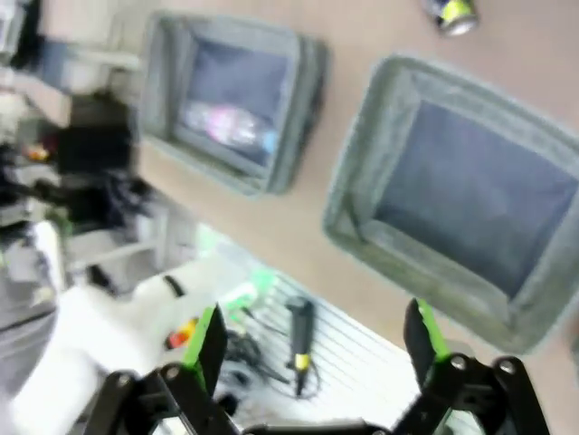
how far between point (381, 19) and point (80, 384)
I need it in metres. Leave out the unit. 0.668
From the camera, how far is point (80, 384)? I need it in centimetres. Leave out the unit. 40.4
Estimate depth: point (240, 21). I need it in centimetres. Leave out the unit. 36.6
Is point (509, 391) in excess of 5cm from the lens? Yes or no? Yes
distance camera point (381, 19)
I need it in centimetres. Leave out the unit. 34.1
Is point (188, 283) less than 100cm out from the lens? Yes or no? Yes
